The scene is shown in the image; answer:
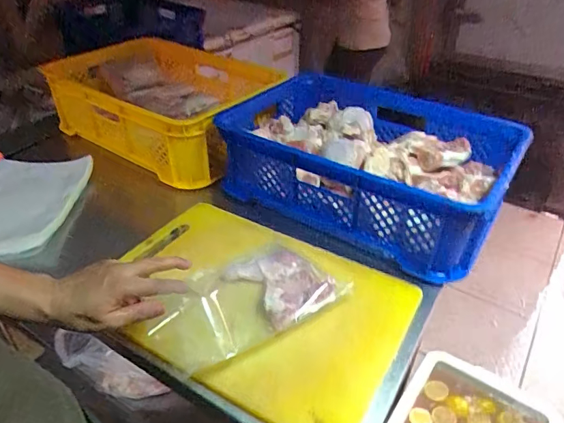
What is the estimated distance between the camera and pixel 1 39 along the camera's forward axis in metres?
1.120

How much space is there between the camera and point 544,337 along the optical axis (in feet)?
6.850

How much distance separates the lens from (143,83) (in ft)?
3.912

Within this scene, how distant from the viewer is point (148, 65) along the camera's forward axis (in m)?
1.210

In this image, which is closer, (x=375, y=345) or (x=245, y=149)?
(x=375, y=345)

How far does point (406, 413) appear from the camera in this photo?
1085 mm

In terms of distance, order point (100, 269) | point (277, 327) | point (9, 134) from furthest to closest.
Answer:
point (9, 134)
point (277, 327)
point (100, 269)

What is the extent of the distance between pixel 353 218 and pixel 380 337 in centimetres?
24.5

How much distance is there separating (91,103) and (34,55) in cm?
26.1

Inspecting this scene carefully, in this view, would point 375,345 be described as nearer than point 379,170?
Yes

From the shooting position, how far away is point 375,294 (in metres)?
0.655

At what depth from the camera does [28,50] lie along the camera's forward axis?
1089mm

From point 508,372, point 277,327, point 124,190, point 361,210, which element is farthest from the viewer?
point 508,372

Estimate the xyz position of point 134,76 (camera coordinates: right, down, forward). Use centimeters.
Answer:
(-42.0, -38.4, 122.1)

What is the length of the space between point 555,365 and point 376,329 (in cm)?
189.0

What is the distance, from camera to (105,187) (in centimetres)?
114.8

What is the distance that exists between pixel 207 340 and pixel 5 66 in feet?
3.522

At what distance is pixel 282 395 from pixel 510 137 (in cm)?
63.4

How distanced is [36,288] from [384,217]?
20.26 inches

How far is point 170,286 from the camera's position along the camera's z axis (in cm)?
56.5

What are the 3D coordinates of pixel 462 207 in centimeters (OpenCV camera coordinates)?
(26.6, -0.7, 63.5)

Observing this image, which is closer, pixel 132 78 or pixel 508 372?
pixel 132 78

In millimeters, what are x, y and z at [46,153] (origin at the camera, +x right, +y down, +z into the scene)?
(-699, -173, 1275)
